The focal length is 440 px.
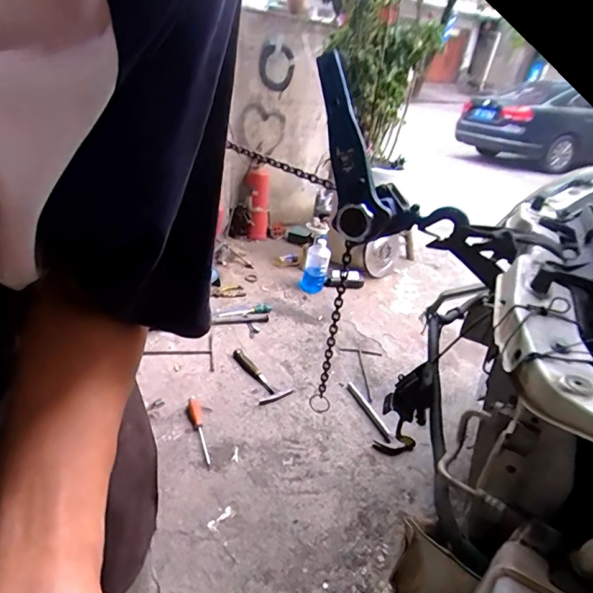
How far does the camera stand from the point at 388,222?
80.0 centimetres

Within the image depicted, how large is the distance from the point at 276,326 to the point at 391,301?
3.271ft

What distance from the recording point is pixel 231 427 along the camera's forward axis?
57.51 inches

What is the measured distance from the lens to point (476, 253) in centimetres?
76.2

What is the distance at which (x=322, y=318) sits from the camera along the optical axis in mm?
2185

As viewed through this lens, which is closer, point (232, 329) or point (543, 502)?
point (543, 502)

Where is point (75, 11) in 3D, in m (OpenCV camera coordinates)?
(-0.073, -0.095, 0.146)

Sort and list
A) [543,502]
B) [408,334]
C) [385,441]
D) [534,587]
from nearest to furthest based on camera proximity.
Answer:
[534,587] → [543,502] → [385,441] → [408,334]

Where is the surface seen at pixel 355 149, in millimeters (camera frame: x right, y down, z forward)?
(101, -253, 754)

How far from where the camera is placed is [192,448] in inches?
53.53

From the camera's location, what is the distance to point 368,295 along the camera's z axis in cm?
263.0

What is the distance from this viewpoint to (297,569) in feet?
3.49

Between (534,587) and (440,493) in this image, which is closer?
(534,587)

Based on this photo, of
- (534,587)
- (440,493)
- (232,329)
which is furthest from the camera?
(232,329)

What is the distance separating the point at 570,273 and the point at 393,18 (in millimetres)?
1640

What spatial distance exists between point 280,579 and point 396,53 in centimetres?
192.5

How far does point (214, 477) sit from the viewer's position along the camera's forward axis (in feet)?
4.17

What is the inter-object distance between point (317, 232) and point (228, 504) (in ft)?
5.59

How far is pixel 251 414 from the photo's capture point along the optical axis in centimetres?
152.2

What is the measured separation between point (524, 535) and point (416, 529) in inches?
5.55

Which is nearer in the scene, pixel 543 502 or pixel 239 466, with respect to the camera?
pixel 543 502

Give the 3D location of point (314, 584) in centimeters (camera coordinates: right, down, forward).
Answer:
(4.3, 67.9, 103.4)

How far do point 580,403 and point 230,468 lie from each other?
110.1cm
